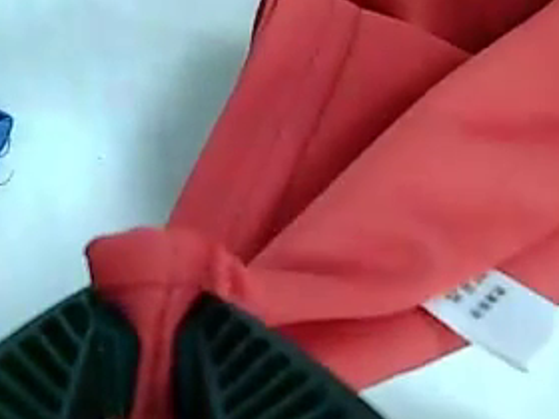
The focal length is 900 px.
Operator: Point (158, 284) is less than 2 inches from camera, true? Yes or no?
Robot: no
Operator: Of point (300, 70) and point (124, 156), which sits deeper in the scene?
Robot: point (124, 156)
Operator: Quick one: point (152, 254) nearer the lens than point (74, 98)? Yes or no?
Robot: yes
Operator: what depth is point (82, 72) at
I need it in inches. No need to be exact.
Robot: 9
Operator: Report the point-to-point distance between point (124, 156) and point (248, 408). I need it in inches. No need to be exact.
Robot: 6
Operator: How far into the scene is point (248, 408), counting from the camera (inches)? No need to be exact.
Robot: 4
